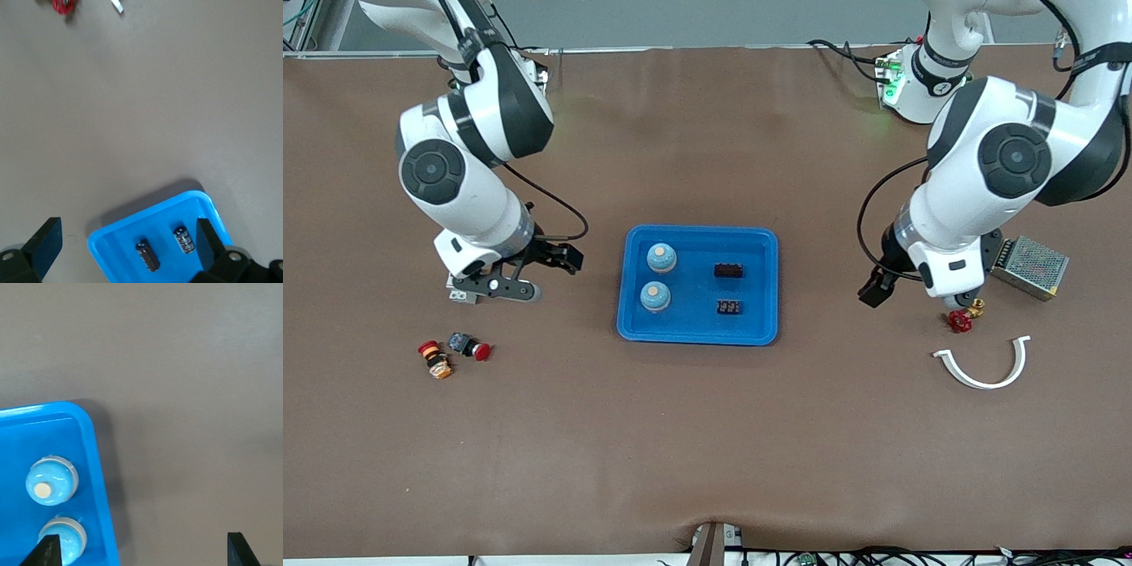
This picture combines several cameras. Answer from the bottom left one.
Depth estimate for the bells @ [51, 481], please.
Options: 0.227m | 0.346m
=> 0.346m
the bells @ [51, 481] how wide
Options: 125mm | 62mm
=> 62mm
